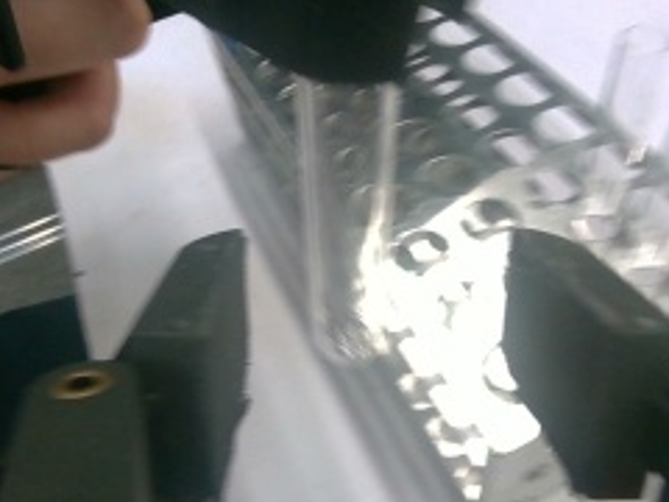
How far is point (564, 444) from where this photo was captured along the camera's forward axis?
0.275 feet

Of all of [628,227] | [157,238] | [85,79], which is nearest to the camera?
[85,79]

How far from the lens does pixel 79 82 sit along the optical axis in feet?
0.48

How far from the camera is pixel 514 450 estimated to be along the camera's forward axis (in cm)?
14.8

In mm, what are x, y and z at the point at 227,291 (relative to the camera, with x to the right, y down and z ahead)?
(-16, 6, 88)

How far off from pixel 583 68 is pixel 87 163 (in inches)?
11.30

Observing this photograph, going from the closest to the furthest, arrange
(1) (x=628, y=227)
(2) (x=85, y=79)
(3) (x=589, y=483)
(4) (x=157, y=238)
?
1. (3) (x=589, y=483)
2. (2) (x=85, y=79)
3. (1) (x=628, y=227)
4. (4) (x=157, y=238)

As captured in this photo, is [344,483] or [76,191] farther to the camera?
[76,191]

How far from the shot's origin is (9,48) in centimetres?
10.1

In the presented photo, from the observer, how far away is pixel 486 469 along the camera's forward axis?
6.26 inches

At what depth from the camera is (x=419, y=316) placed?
6.74 inches

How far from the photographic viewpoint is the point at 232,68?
0.27 metres

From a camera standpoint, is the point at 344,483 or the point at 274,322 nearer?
the point at 344,483

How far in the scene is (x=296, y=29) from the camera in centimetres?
6.8

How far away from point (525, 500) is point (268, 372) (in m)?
0.11

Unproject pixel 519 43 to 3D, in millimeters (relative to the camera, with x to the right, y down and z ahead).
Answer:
(110, -123, 367)

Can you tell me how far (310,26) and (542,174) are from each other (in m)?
0.15

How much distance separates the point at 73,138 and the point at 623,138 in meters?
0.17

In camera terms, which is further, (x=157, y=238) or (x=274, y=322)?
(x=157, y=238)

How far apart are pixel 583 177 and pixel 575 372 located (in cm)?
13.0

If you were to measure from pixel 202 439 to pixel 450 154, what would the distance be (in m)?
0.16

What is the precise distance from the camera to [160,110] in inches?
14.73

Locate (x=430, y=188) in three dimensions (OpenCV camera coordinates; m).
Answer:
(0.032, -0.020, 0.202)
